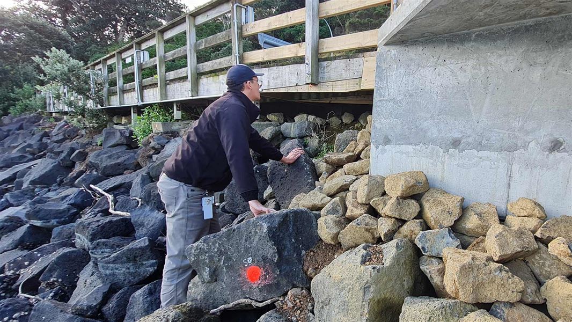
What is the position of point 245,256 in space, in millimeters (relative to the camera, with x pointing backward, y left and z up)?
(-2430, 302, -710)

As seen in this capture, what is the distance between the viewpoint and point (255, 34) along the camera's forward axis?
5133 mm

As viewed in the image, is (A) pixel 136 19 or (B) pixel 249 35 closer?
(B) pixel 249 35

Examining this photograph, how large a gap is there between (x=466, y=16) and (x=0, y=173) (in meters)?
13.0

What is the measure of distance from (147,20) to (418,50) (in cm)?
2580

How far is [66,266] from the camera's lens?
405cm

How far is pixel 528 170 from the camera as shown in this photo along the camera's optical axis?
2105 millimetres

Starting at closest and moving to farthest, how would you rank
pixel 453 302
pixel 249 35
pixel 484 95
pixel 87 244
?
pixel 453 302 → pixel 484 95 → pixel 87 244 → pixel 249 35

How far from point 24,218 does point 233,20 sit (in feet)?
17.9

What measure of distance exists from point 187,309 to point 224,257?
44 centimetres

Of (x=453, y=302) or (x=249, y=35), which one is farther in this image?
(x=249, y=35)

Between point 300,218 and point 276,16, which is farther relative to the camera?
point 276,16

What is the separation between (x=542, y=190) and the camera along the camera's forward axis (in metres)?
2.07

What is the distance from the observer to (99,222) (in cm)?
445

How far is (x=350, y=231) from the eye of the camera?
2.28 m

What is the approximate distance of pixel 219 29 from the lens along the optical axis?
538 inches

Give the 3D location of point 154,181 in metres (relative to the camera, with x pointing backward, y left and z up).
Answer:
(-5.59, 2.26, -0.35)

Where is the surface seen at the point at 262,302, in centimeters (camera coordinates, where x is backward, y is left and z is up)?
(-238, 17, -103)

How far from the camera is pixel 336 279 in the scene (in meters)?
1.98

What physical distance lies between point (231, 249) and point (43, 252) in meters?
3.98

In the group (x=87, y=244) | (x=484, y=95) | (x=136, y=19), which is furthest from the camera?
(x=136, y=19)

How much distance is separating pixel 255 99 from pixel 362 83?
4.63 ft

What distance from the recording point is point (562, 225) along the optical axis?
184 cm
